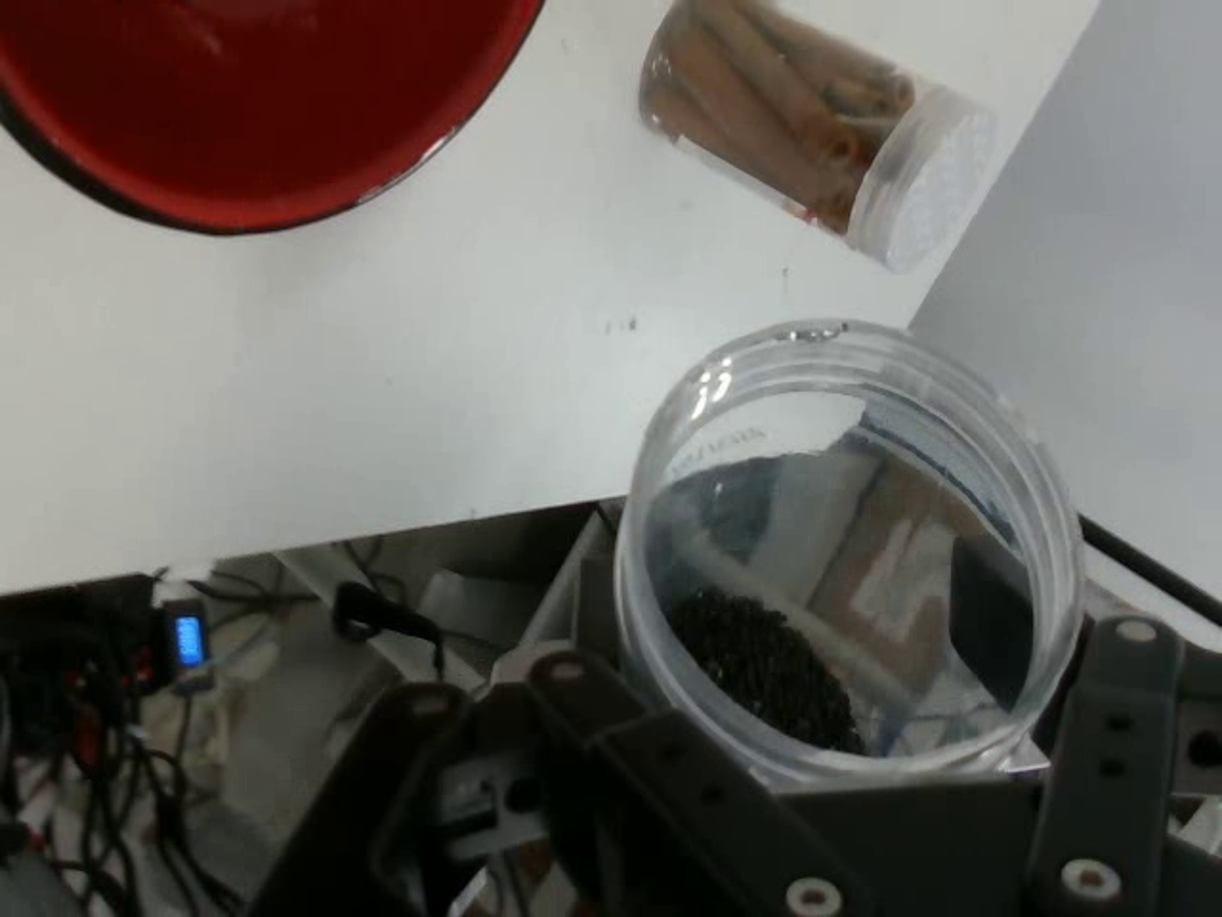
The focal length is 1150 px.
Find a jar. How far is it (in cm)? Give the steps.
Position in the image: (871, 151)
Edge pixels: (658, 36), (966, 204)
Size in pixels = √((966 - 658)² + (204 - 36)²) = 351 px
Real size ≈ 13.1 cm
Depth = focal length × real size / size in pixels = 1150 × 13.1 / 351 = 42.9 cm
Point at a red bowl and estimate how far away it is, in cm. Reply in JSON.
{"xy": [218, 115], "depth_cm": 26.8}
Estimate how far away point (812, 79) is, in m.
0.41
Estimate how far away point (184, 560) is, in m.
0.39
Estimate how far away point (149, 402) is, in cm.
34.5
